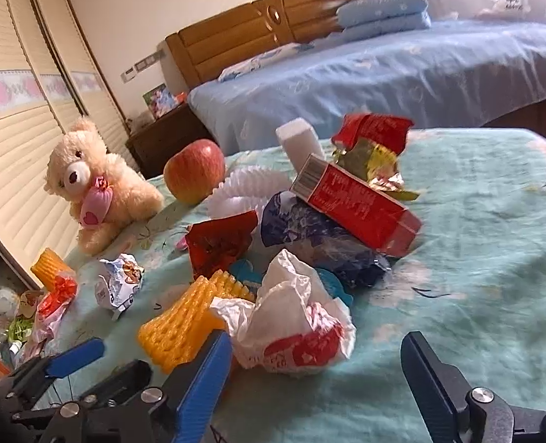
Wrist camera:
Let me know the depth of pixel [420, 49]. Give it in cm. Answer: 58.6 cm.
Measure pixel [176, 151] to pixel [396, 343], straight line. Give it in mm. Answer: 2237 mm.
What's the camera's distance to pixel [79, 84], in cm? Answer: 147.6 cm.
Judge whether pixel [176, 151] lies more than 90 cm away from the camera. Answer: Yes.
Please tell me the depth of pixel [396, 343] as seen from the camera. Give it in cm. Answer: 14.7 cm.
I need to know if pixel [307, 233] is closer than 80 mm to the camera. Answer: No.
